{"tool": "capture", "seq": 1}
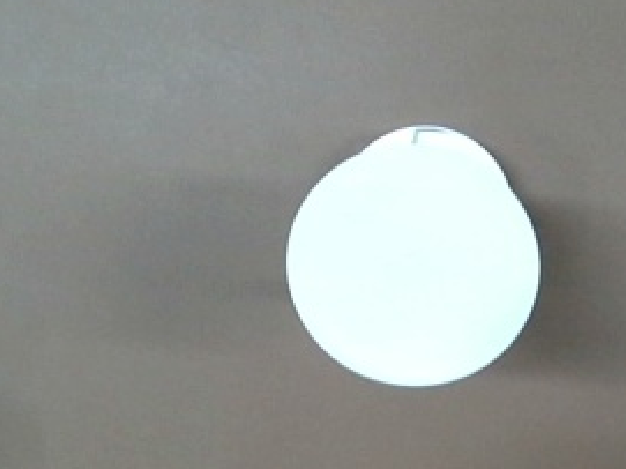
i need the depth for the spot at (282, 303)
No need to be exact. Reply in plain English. The camera is separated from the spot at (282, 303) by 640 millimeters.
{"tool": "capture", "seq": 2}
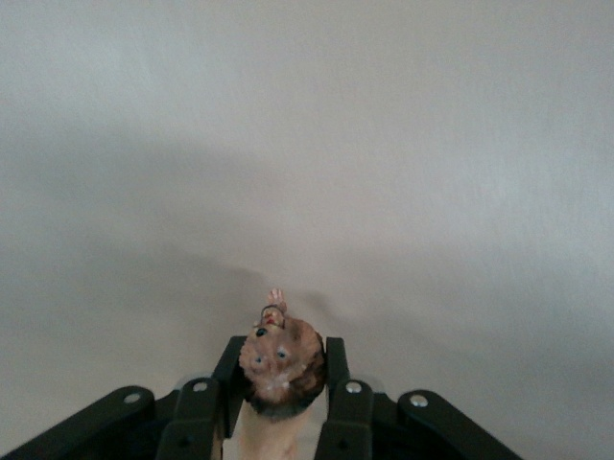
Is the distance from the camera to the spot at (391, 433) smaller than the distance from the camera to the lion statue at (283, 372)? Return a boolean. True
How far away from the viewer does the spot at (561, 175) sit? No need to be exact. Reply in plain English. The distance between the camera and the spot at (561, 175) comes out to 204 millimeters.
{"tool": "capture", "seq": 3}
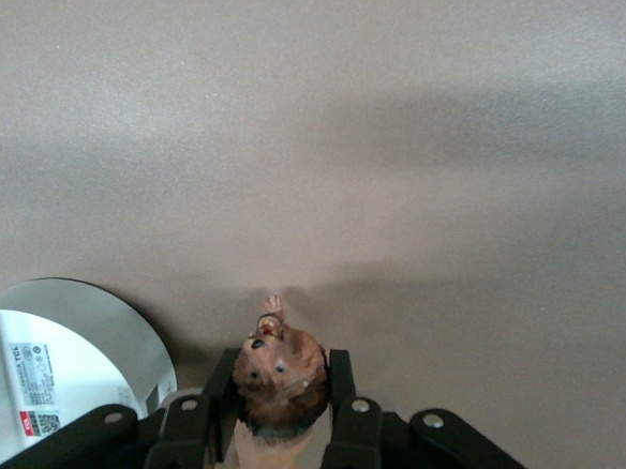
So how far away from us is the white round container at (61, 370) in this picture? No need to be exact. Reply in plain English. The white round container at (61, 370) lies at roughly 179 millimeters from the camera.
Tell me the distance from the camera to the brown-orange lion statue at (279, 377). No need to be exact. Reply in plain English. The range from the camera to the brown-orange lion statue at (279, 377) is 129 millimeters.
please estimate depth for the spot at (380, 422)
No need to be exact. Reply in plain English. The distance between the lens and the spot at (380, 422) is 112 millimeters.
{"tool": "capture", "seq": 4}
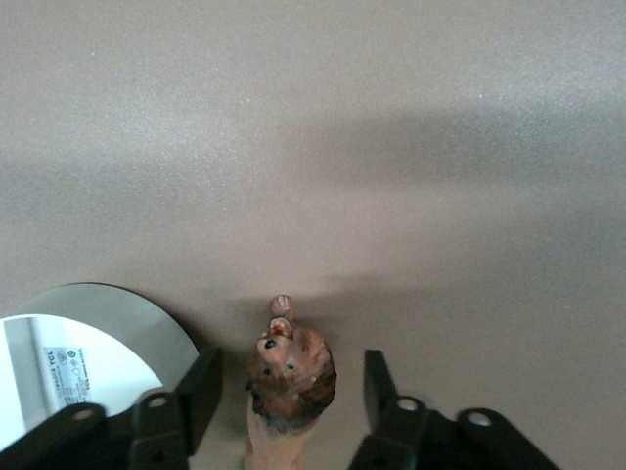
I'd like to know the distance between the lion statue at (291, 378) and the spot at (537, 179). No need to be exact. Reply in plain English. The straight-line distance between the lion statue at (291, 378) and the spot at (537, 179) is 138 millimeters.
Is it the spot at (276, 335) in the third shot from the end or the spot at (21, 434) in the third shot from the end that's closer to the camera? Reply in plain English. Of the spot at (276, 335) in the third shot from the end and the spot at (21, 434) in the third shot from the end, nearest the camera position is the spot at (276, 335) in the third shot from the end.
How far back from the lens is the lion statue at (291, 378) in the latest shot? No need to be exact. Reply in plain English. The lion statue at (291, 378) in the latest shot is at a depth of 119 millimeters.
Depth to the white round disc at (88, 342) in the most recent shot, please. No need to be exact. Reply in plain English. Measured from the camera, the white round disc at (88, 342) in the most recent shot is 161 millimeters away.
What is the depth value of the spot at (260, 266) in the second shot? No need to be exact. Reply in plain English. Looking through the camera, the spot at (260, 266) in the second shot is about 218 millimeters away.
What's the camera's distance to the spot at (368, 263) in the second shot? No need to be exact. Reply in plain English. Measured from the camera, the spot at (368, 263) in the second shot is 215 millimeters away.
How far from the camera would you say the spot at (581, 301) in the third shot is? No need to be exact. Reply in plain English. The distance between the camera and the spot at (581, 301) in the third shot comes out to 194 millimeters.
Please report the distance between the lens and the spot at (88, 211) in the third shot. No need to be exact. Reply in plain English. The distance from the camera to the spot at (88, 211) in the third shot is 197 millimeters.
